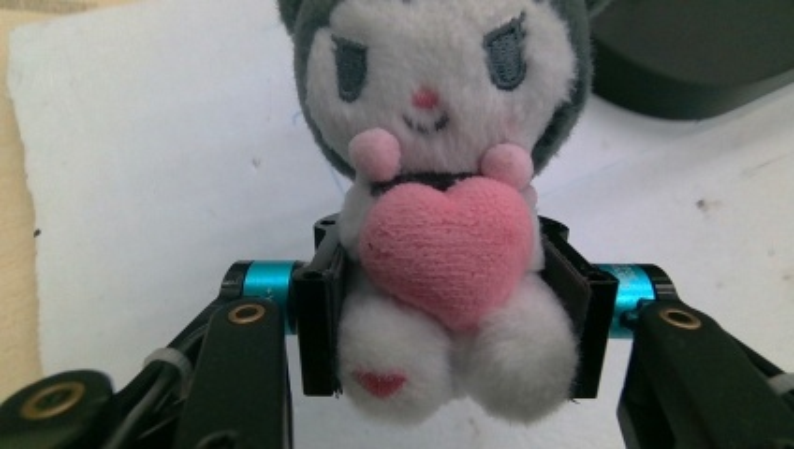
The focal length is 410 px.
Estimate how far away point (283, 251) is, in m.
0.184
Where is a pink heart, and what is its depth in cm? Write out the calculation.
Location: (444, 244)
Endpoints: (378, 200), (517, 278)
Apparent size = √((517 − 378)² + (278 − 200)²) = 159 px
Physical size ≈ 2.4 cm
Distance from the camera = focal length × physical size ÷ apparent size = 410 × 2.4 ÷ 159 = 6.2 cm
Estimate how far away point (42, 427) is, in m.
0.048
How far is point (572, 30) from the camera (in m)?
0.061
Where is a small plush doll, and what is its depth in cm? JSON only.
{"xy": [442, 81], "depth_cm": 5.9}
